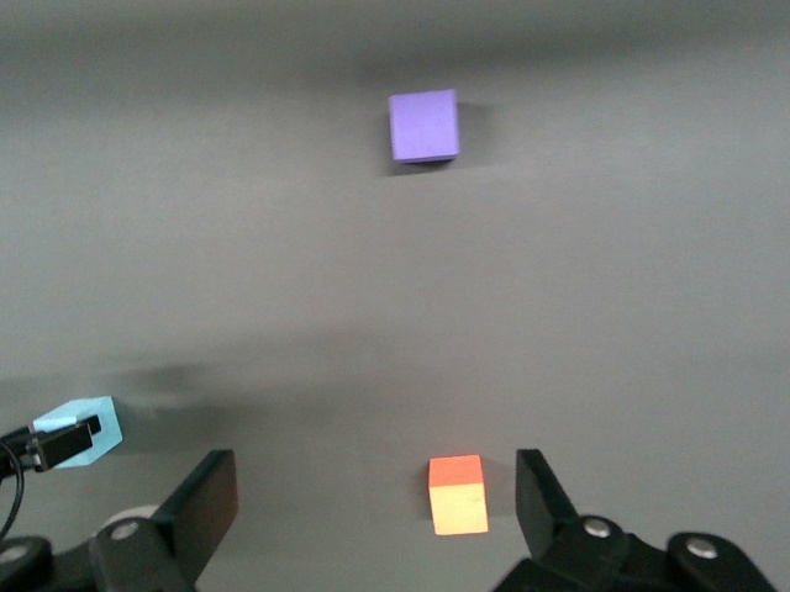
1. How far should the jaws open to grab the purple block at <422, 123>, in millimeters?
Looks like 66 mm.
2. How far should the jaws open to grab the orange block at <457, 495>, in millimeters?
Looks like 65 mm.
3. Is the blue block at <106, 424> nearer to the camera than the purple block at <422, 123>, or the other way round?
It looks like the purple block is nearer.
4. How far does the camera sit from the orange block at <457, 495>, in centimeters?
Depth: 53.3 cm.
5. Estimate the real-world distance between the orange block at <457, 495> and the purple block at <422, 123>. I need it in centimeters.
Looks like 39.9 cm.
